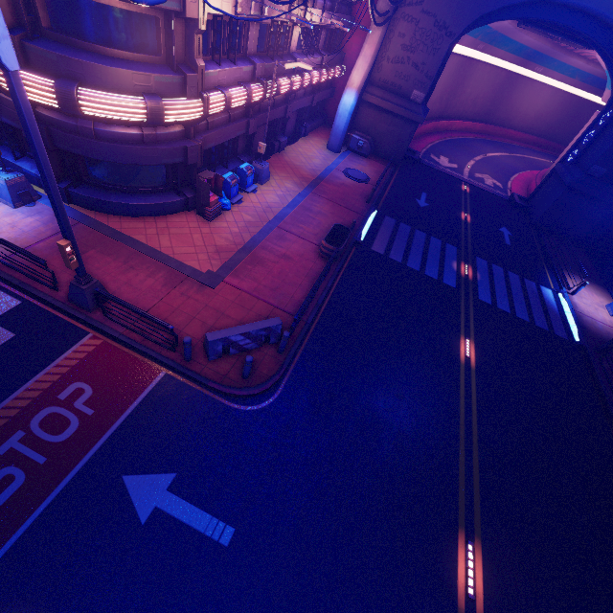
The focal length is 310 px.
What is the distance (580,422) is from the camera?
40.4 ft

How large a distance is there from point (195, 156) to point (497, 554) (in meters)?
17.1

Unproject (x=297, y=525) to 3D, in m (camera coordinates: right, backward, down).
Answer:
(-0.22, -7.55, 5.39)

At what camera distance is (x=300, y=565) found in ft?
23.1

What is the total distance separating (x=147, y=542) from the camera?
6633mm

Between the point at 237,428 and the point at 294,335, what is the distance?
3801 millimetres

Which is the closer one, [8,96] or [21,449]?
[21,449]

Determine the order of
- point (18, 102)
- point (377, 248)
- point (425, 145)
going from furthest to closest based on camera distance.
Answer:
1. point (425, 145)
2. point (377, 248)
3. point (18, 102)

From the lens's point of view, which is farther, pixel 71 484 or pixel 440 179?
pixel 440 179

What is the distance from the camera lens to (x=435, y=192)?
25.4 m

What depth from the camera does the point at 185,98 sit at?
11141 mm

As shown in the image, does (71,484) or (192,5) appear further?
(192,5)

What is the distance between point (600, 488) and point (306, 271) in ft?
43.3

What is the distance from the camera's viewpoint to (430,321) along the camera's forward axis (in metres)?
14.1

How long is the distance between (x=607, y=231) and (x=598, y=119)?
9.06 metres

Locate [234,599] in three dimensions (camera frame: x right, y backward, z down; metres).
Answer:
(-1.51, -6.40, 6.11)

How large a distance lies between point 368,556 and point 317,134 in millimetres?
28455

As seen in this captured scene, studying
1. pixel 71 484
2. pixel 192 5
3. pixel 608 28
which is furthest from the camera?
pixel 608 28

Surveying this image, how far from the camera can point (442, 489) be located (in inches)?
357

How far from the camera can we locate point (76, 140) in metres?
10.8

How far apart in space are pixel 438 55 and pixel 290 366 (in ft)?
82.4

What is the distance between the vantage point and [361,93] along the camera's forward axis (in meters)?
23.8

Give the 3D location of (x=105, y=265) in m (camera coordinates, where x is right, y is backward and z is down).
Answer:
(-7.26, -11.09, -1.47)
